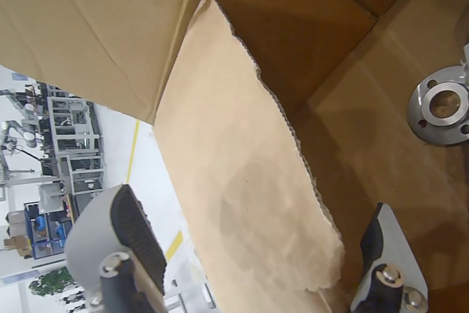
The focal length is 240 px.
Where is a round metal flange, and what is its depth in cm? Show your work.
Position in the image: (439, 109)
Edges: (431, 74), (447, 145)
Size in pixels = sqrt((447 - 431)**2 + (145 - 74)**2) = 73 px
Physical size ~ 5.7 cm
Depth = focal length * physical size / size in pixels = 240 * 5.7 / 73 = 18.7 cm
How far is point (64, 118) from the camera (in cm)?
406.0
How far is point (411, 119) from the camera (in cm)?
19.5
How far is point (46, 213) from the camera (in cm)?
457.2
